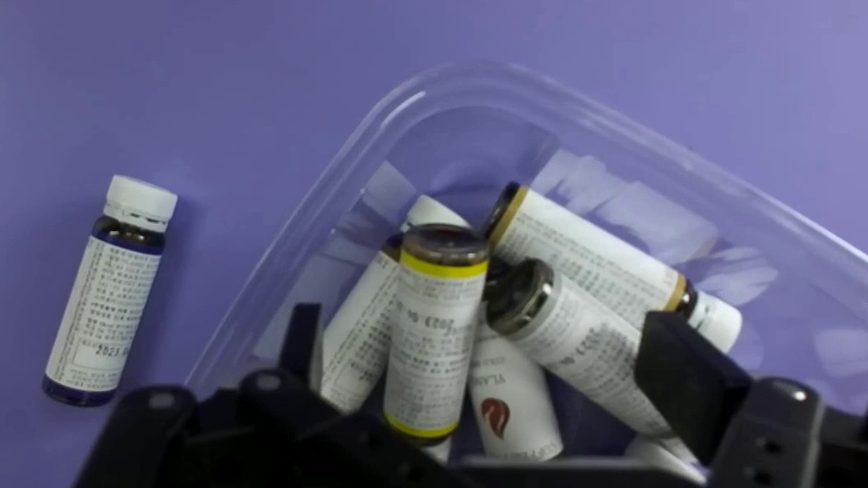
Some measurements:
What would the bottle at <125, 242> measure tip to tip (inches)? 3.1 inches.
